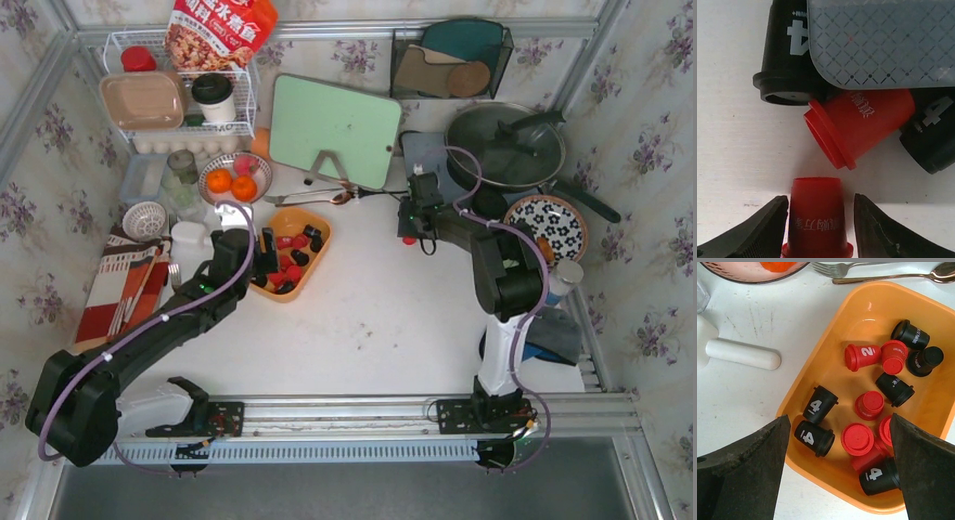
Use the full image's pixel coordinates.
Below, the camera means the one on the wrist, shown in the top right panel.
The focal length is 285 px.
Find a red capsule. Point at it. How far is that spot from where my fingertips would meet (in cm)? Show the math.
Where the fingertips would meet: pixel (809, 203), depth ≈ 14.9 cm
Red capsule: pixel (817, 222), depth ≈ 13.6 cm
Forward = object depth - fingertip depth = 13.6 - 14.9 = -1.3 cm
Right of the fingertips ≈ 0.4 cm
Down from the fingertips ≈ 0.7 cm
Straight-line distance = sqrt(forward^2 + right^2 + down^2) = sqrt((-1.3)^2 + 0.4^2 + 0.7^2) = 1.5 cm
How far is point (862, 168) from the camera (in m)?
0.149
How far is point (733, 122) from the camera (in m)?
0.150
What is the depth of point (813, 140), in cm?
14.8
